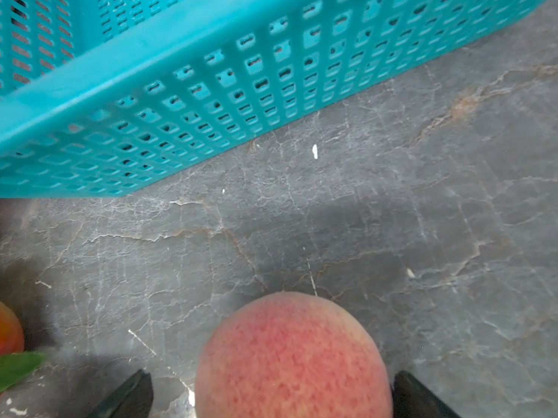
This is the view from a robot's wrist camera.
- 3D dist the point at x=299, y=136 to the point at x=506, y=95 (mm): 115
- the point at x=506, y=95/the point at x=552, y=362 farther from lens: point at x=506, y=95
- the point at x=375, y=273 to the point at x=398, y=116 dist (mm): 87
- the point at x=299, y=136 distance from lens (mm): 160
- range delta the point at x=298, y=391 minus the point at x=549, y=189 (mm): -57
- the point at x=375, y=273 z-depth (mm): 136
